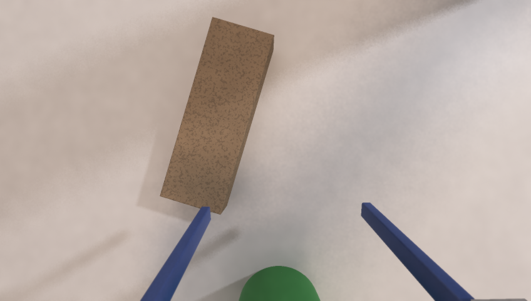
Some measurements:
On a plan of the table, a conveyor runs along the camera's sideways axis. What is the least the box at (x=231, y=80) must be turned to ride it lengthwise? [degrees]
approx. 73°

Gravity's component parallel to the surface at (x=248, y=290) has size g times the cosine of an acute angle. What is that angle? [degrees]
approx. 4°

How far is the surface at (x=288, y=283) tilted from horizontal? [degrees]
approx. 88°

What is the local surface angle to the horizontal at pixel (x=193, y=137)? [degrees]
approx. 0°

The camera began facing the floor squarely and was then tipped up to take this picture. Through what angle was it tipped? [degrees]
approx. 1°

